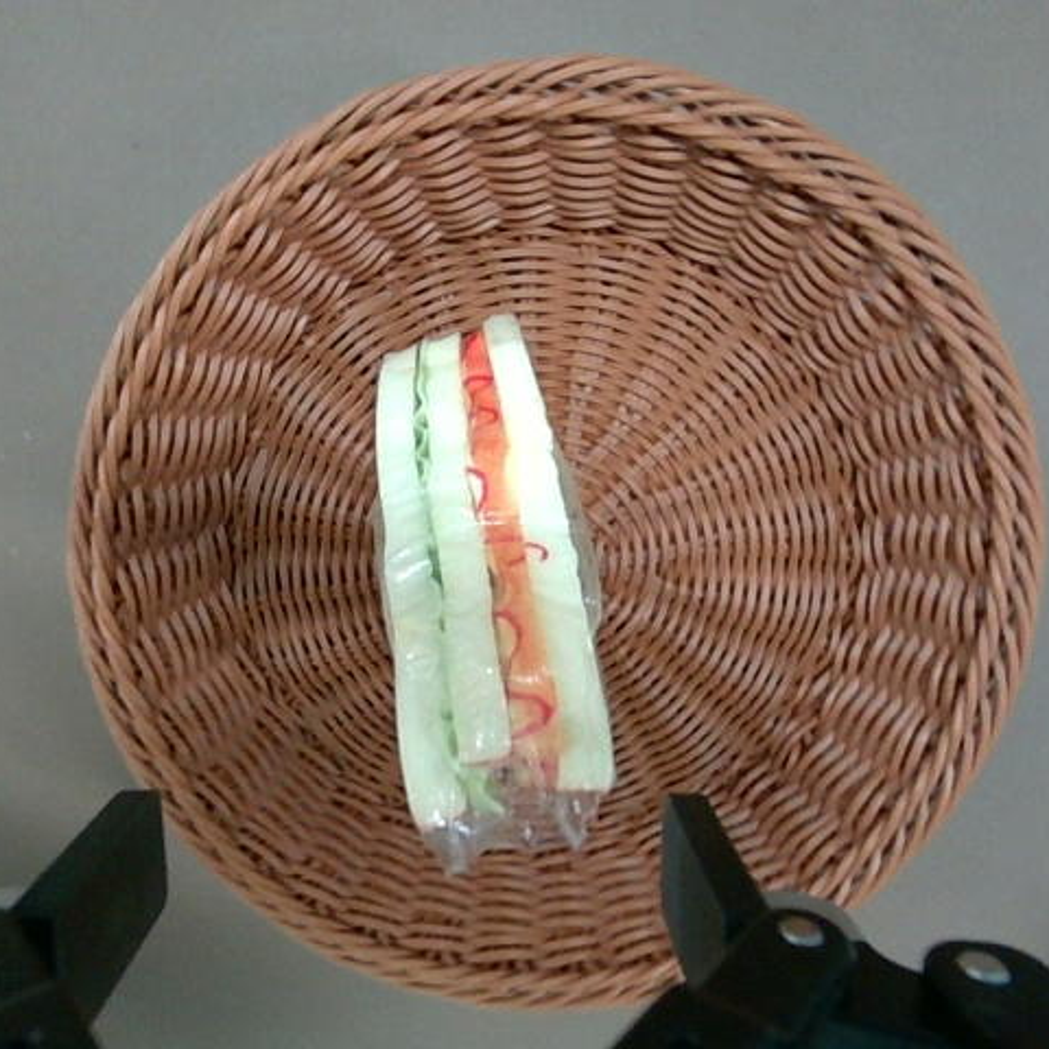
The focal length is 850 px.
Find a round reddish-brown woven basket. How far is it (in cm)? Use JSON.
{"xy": [805, 438], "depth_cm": 28.5}
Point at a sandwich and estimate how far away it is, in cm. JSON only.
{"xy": [492, 619], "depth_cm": 20.3}
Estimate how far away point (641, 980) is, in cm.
27.6
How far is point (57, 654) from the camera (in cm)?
32.1
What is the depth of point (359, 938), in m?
0.279
